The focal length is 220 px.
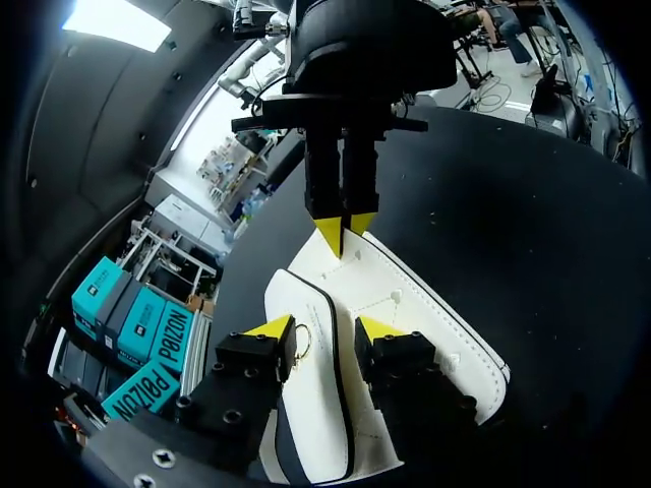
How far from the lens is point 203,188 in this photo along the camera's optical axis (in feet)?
15.647

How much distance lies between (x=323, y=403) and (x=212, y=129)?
5.597 meters

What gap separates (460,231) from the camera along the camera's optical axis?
147 mm

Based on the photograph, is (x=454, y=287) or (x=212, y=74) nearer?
(x=454, y=287)

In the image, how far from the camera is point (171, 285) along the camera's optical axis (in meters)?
2.726

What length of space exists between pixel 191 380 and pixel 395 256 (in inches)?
34.57

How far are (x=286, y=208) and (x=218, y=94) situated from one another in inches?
207.01

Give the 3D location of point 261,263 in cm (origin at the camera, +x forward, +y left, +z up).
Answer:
(43.5, 13.2, -4.6)

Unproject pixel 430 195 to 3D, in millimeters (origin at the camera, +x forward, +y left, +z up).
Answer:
(190, -103, 45)

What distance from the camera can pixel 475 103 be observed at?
127.1 cm

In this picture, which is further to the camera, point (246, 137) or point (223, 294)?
point (246, 137)

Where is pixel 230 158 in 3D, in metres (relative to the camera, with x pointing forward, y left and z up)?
(4.576, 2.289, 2.030)

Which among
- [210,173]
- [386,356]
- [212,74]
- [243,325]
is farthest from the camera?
[210,173]

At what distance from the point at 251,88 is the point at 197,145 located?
4398mm

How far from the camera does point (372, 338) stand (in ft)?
0.280

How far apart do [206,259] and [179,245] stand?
25.97 inches

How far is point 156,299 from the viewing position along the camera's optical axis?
2.558 feet

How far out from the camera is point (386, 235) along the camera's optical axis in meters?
0.211

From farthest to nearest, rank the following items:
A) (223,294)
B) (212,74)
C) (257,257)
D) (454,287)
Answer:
1. (212,74)
2. (223,294)
3. (257,257)
4. (454,287)

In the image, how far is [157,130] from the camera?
337.0 centimetres

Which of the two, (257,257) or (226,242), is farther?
(226,242)

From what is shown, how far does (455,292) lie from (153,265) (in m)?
3.866

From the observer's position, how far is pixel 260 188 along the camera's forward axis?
432.6 cm
